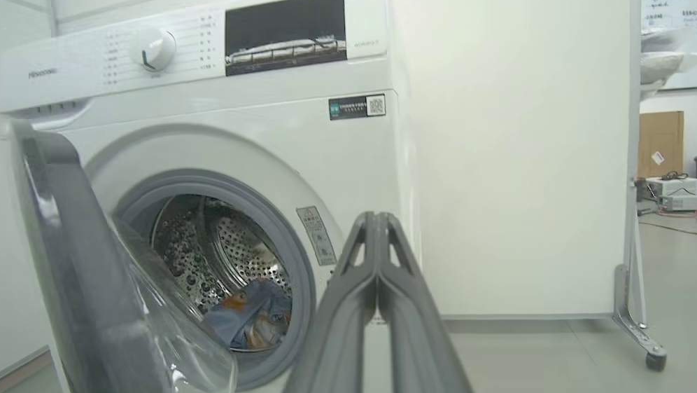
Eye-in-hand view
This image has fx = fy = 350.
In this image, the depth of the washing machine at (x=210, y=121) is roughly 37.0 centimeters.
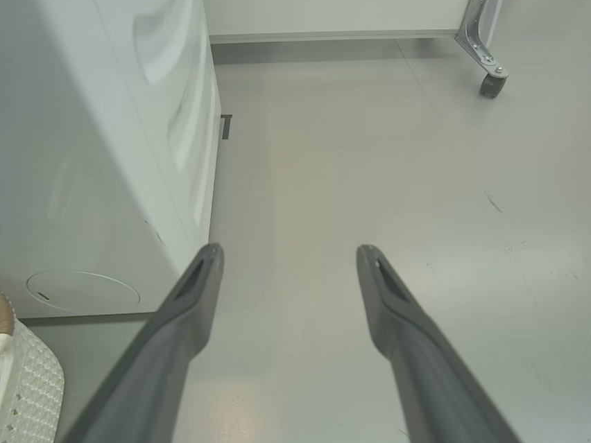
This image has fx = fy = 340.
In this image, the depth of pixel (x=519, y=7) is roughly 106.9 centimeters.
